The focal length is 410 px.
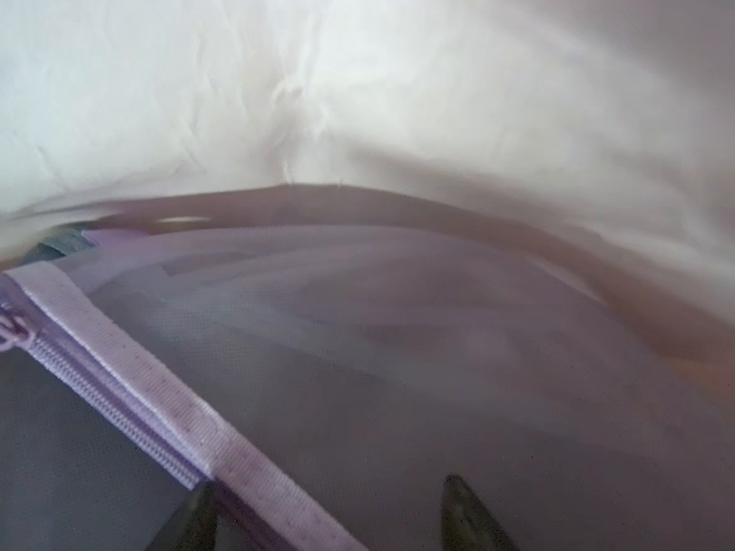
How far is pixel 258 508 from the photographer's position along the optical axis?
0.283 feet

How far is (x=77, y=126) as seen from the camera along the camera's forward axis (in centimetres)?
8.8

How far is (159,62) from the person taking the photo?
0.08 meters

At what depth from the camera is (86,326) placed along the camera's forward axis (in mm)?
95

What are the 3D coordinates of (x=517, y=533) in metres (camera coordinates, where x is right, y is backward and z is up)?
(0.042, -0.124, -0.069)

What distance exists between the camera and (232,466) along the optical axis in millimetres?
90

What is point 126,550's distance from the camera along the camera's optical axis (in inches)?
4.31

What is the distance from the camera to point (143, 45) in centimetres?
7.7

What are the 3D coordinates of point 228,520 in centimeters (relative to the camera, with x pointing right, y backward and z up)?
(-3.3, -9.3, -5.3)

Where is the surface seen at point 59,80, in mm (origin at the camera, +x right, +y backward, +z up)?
(-64, -79, 38)

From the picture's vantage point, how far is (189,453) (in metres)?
0.09

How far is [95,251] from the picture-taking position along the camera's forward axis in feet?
0.33
